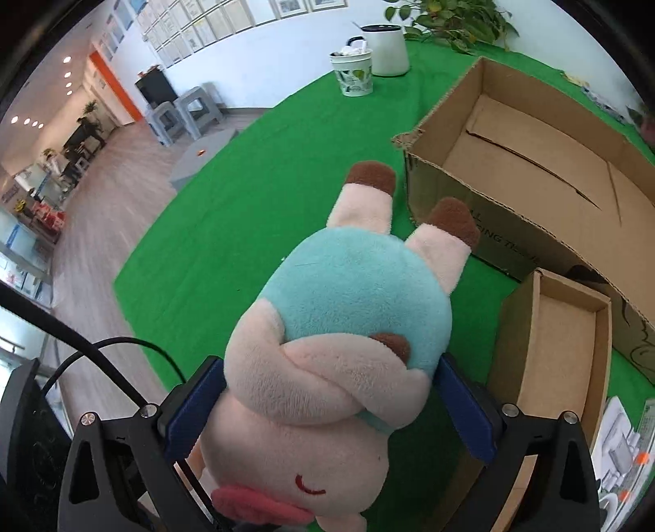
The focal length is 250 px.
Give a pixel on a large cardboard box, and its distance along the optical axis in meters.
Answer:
(522, 160), 0.227 meters

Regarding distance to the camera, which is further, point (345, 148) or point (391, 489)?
point (345, 148)

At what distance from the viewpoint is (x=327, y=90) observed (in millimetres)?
392

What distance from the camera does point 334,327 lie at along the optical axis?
0.295ft

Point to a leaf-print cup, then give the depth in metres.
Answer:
(354, 75), 0.316 metres

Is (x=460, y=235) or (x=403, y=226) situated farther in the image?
(x=403, y=226)

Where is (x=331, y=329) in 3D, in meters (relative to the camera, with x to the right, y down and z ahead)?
(0.001, 0.016, 0.090)

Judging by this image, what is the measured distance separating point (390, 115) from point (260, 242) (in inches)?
10.86

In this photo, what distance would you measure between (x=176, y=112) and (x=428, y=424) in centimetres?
334.6

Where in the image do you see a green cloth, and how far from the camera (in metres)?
[245, 204], 0.291 metres

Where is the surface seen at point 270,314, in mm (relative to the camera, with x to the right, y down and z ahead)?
(-21, 11, 92)

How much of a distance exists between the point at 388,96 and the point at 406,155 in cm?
29.0

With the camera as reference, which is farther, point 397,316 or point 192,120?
point 192,120

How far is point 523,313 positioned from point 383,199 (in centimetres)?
11.4

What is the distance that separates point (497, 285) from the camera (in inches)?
7.40

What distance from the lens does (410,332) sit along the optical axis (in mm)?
92

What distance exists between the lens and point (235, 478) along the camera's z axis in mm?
71

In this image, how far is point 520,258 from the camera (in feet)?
0.53

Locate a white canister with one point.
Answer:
(387, 49)

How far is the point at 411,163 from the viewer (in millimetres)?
172

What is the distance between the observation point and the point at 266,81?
1.46 m

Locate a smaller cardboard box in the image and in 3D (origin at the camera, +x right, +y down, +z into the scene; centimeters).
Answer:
(511,348), at (12.1, 4.2, 12.9)
